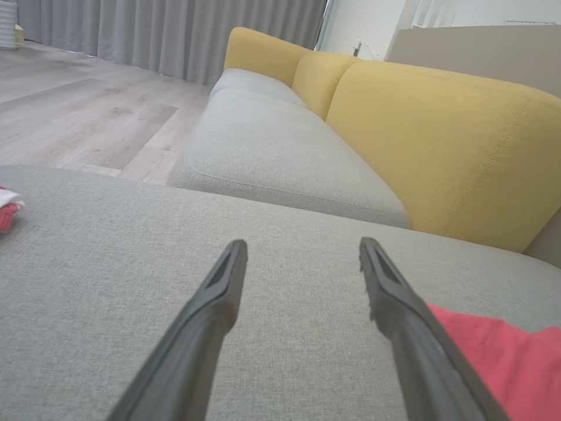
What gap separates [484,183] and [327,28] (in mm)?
3139

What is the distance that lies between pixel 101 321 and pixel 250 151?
0.508m

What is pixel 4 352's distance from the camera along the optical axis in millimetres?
171

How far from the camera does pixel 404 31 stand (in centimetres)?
158.6

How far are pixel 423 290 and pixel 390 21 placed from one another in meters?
1.937

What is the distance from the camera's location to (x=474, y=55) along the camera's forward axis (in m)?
1.051

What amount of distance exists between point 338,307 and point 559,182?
69.0 centimetres

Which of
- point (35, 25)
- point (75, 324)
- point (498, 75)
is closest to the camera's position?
point (75, 324)

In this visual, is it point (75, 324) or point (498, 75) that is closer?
point (75, 324)

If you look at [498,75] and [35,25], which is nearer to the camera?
[498,75]

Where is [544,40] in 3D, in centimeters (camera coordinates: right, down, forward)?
(79.1, -51.6, 78.6)

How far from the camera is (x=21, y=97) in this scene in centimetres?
160.7

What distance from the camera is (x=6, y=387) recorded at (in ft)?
0.510

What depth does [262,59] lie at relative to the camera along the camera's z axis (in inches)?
102.71

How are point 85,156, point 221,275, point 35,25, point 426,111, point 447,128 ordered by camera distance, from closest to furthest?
point 221,275 < point 447,128 < point 426,111 < point 85,156 < point 35,25

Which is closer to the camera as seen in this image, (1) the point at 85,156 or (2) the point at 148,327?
(2) the point at 148,327

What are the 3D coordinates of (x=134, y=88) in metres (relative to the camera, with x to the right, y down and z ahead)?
(-1.192, -1.004, 2.442)

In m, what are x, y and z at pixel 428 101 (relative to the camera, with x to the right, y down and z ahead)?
(0.416, -0.307, 0.781)

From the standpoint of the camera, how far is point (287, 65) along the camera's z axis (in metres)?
2.608

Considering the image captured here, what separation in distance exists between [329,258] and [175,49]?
3.685 meters

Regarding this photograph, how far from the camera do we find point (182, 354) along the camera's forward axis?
63 millimetres

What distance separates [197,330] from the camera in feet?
0.229

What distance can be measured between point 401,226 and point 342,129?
772mm
